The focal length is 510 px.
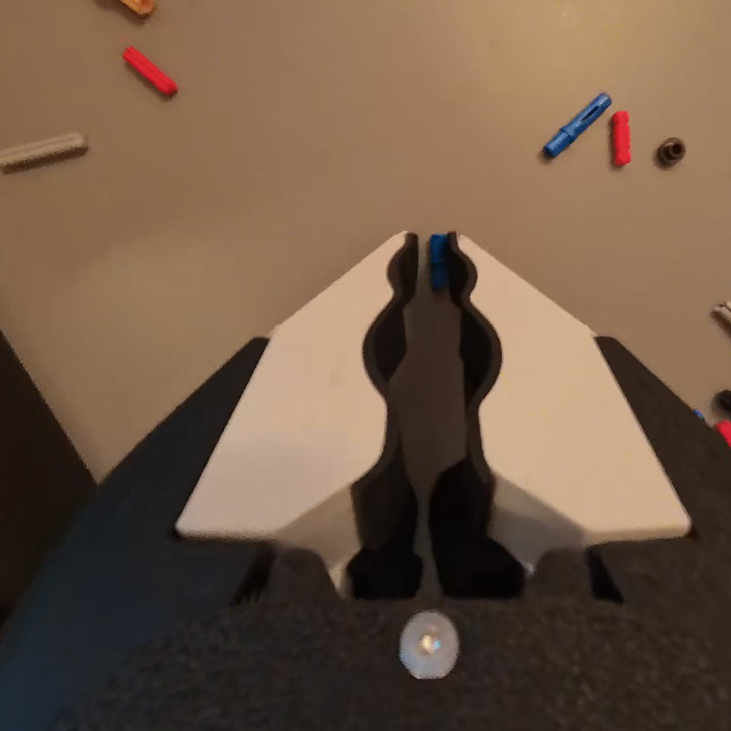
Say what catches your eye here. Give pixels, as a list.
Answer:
- blue pin [440,258]

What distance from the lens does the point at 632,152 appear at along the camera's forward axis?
0.138m

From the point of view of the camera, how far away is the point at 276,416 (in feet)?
0.276

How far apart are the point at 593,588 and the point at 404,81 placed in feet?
0.444

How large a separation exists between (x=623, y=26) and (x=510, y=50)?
3.5 cm

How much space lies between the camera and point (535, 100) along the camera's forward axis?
0.449 feet

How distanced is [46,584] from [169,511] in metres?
0.014

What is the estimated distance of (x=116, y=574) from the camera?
0.225ft

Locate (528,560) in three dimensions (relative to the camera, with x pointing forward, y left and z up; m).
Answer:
(0.076, -0.025, -0.027)

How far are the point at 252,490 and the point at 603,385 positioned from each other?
0.056m

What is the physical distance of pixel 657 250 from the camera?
0.471 ft

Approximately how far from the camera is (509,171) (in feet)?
0.467

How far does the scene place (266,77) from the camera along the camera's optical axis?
0.468 feet

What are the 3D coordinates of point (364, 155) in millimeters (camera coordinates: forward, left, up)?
(145, -1, 63)

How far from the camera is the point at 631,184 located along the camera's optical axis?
0.140 metres
